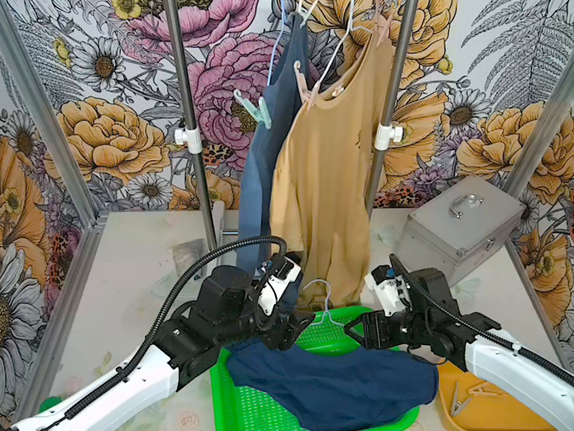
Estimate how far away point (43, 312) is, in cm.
104.1
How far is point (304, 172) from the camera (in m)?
0.729
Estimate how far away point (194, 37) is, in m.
0.903
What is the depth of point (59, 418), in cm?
45.2
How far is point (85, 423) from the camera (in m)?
0.455
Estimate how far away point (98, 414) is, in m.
0.467
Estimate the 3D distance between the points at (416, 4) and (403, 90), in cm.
35.4
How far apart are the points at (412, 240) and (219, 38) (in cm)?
62.9
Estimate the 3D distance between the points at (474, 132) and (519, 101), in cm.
11.6
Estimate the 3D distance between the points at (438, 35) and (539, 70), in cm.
25.4
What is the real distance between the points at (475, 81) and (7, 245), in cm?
108.1
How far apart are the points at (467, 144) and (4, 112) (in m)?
1.078
